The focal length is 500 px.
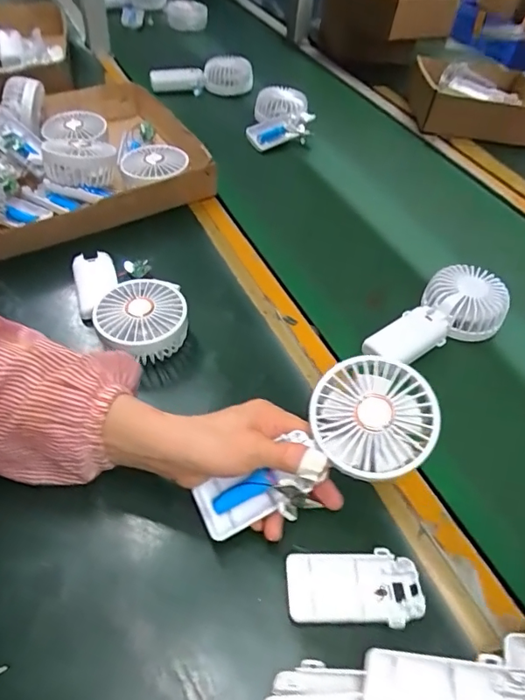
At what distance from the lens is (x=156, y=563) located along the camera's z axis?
0.379 meters

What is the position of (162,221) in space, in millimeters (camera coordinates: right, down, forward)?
(-128, -164, 645)

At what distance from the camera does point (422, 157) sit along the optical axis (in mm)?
918

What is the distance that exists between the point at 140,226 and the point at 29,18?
81.1 cm

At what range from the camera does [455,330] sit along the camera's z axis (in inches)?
21.62

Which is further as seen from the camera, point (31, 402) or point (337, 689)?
point (31, 402)

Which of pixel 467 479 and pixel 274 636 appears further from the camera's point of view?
pixel 467 479

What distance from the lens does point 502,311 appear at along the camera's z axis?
0.546 meters

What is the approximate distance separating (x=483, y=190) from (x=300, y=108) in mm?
331

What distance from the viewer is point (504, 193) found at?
775 millimetres

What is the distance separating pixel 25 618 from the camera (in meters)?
0.345

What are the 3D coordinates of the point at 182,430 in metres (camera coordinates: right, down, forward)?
(-0.056, 0.056, 0.351)

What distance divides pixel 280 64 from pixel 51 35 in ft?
1.715

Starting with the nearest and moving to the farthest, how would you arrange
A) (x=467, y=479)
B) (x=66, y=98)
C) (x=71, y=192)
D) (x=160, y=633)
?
(x=160, y=633)
(x=467, y=479)
(x=71, y=192)
(x=66, y=98)

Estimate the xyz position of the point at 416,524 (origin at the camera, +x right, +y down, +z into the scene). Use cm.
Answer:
(12.1, 13.7, 39.7)

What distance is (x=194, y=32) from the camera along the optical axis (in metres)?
1.191

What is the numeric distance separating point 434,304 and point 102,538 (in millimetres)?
401

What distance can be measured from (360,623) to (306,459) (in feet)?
0.375

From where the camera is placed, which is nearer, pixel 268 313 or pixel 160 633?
pixel 160 633

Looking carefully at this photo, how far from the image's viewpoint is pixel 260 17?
1362 millimetres

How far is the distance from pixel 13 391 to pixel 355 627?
28.7 cm

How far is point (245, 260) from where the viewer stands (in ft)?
1.981

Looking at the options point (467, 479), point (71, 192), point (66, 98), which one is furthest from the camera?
point (66, 98)
